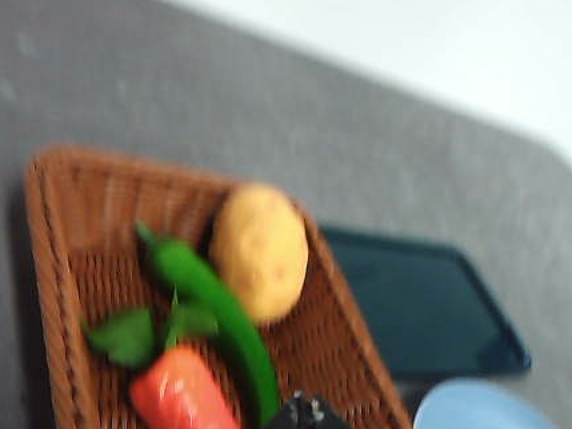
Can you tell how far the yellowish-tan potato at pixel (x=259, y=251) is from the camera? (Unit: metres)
0.374 metres

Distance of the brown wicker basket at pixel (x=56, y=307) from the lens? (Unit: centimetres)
28.4 centimetres

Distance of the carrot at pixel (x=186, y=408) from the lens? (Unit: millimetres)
304 millimetres

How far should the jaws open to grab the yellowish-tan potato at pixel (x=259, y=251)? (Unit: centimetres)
6.6 centimetres

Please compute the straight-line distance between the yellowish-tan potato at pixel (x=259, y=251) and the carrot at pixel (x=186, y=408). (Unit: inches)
4.5 inches

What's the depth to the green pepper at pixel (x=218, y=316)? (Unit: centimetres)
36.5 centimetres

